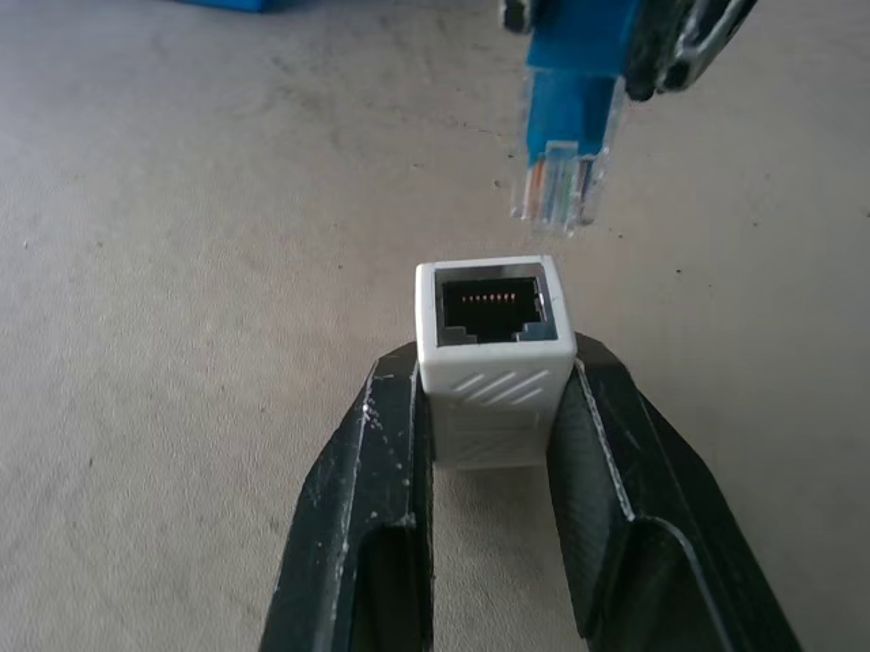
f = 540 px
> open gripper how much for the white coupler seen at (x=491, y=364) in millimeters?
approximately 20 mm
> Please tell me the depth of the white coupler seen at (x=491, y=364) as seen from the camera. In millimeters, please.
approximately 69 mm
